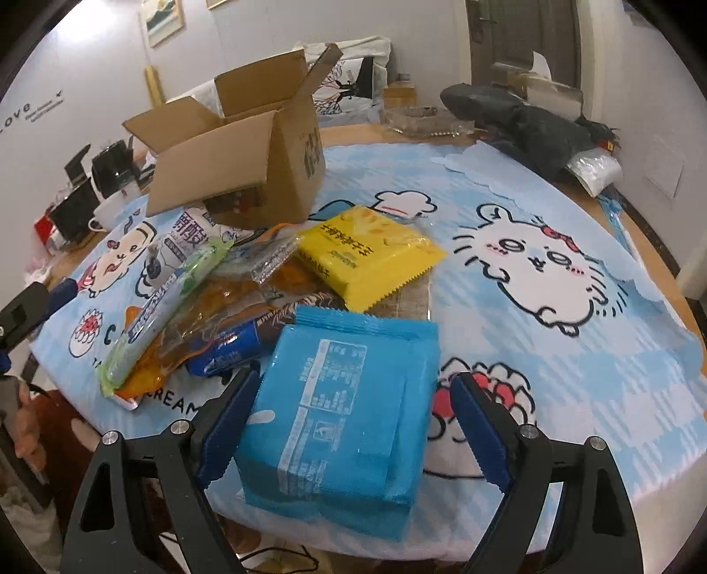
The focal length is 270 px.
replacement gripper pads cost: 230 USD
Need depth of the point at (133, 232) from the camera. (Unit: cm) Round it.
Around 31 cm.
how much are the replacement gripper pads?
The replacement gripper pads cost 230 USD.
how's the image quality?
Well lit, slightly soft, wide-angle distortion
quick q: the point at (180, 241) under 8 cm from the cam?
No.
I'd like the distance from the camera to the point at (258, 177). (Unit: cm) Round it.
Roughly 17 cm from the viewpoint.
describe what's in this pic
A gripper is reaching over a table with a cartoon-print blue cloth, where packaged items are piled in front of an open cardboard box.
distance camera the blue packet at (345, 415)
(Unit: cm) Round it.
Approximately 9 cm.
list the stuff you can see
A blue packet, a yellow packet, a green and clear wrapped item, a blue tube-like package, an open cardboard box, a cartoon tablecloth, black plastic bags and gripper jaws.
